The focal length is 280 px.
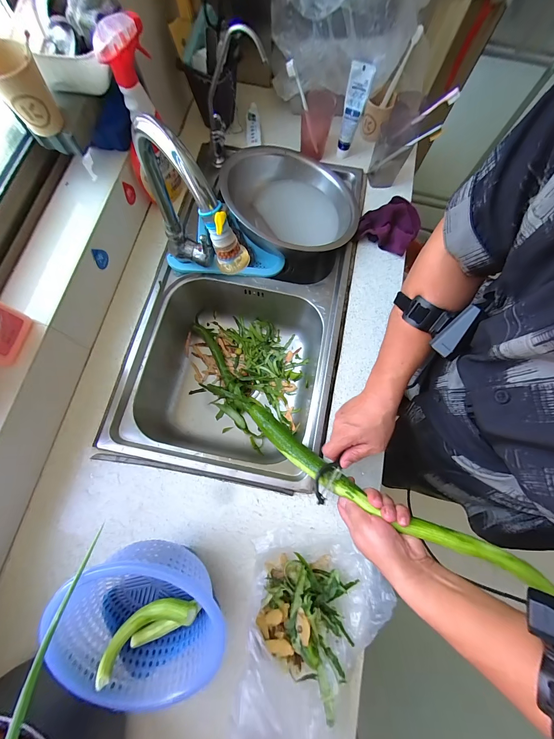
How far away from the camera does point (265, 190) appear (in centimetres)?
70.0

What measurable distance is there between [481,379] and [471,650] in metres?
0.272

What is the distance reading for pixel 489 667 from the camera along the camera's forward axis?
0.867 feet

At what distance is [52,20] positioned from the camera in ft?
1.434

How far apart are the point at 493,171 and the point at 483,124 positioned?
1.255 metres

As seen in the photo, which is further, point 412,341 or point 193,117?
point 193,117

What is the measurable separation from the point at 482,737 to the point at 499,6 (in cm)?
166.4

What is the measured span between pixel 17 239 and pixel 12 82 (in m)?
0.337

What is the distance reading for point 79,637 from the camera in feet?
1.191

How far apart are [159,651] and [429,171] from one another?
1693mm

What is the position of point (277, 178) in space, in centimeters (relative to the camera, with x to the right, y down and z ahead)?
(0.2, -47.5, 69.3)

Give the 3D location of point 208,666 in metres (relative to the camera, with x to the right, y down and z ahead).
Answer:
(-0.088, 0.380, 0.356)

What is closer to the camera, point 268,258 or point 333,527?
point 333,527

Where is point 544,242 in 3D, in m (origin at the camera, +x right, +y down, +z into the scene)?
(0.226, -0.108, 0.235)

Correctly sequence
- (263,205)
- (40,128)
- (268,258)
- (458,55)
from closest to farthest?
(40,128) < (268,258) < (263,205) < (458,55)

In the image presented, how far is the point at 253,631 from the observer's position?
40.1 cm

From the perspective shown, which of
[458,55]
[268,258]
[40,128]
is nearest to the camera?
[40,128]

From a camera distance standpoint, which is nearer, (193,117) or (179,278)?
(179,278)

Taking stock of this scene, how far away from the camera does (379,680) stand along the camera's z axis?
58.9cm

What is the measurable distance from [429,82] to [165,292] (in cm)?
96.0

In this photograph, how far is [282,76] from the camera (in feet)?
2.146

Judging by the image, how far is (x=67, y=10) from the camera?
433mm

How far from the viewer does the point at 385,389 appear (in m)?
0.412
